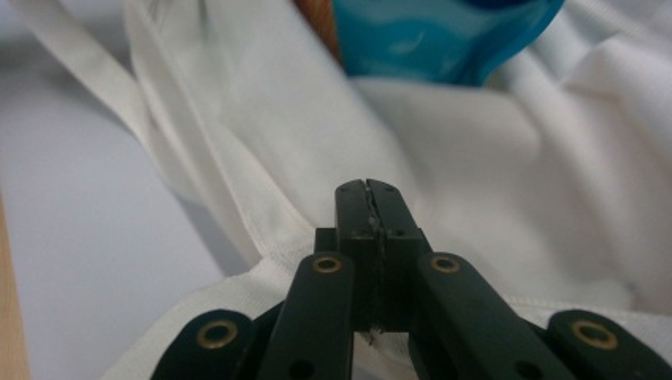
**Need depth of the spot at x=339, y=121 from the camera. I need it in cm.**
16.3 cm

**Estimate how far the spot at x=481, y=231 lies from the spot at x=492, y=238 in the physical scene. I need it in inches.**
0.2 in

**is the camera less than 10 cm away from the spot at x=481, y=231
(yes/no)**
no

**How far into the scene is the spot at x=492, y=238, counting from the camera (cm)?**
16.6 cm

